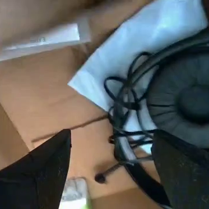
Q1. How far do the fingertips need to slide left or right to match up with the black headset near (205, 104)?
A1. right by 101 mm

Q2. How far should I advance the hand so its fingertips are level with the black headset near (205, 104)?
A2. ~81 mm

